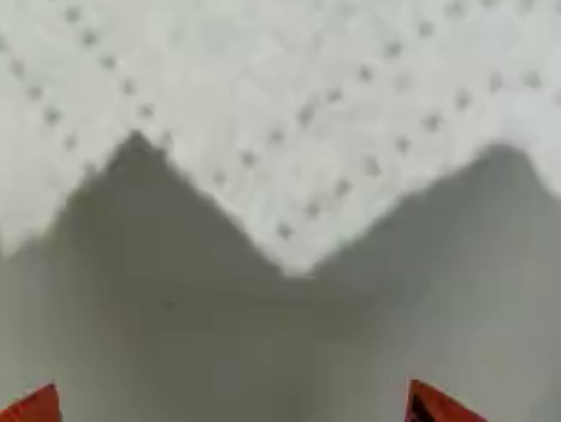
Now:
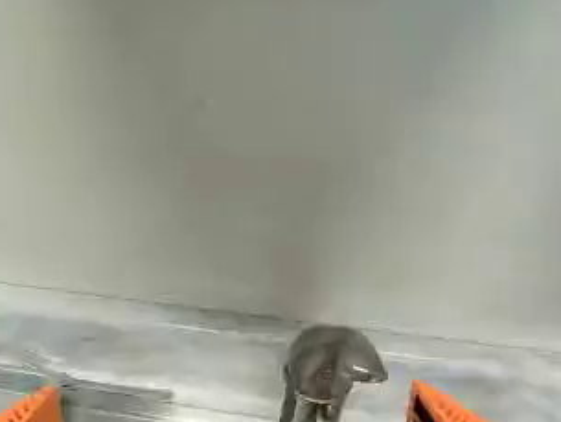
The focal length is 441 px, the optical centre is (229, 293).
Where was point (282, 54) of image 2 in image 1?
[255, 267]
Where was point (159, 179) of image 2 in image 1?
[128, 374]
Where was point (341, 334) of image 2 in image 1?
out of view
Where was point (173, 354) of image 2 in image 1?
out of view
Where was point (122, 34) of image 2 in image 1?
[91, 245]
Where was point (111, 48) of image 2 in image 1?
[80, 257]
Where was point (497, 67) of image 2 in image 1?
[476, 284]
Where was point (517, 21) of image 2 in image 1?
[491, 245]
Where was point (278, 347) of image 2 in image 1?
out of view
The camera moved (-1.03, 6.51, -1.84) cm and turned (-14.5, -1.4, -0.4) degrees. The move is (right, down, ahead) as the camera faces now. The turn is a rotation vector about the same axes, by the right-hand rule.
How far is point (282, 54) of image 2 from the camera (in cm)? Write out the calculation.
In image 1: (255, 267)
Lens distortion: small
Corrected for the turn = (255, 267) rotated by (14.5, 1.4, 0.4) degrees = (268, 151)
Parallax in y = 151 - 54 = 97 px
Pixels from centre = 151 - 293 = -142 px
Depth = (focal length · move down - pixels from centre · move ahead) / parallax = (441 · 6.51 - (-142) · (-1.84)) / 97 = (2870.91 - 261.28) / 97 = 2609.63 / 97 = 26.9 cm
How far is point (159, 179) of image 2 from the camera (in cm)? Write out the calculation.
In image 1: (128, 374)
Lens distortion: small
Corrected for the turn = (128, 374) rotated by (14.5, 1.4, 0.4) degrees = (140, 261)
Parallax in y = 261 - 179 = 82 px
Pixels from centre = 261 - 293 = -32 px
Depth = (focal length · move down - pixels from centre · move ahead) / parallax = (441 · 6.51 - (-32) · (-1.84)) / 82 = (2870.91 - 58.88) / 82 = 2812.03 / 82 = 34.3 cm
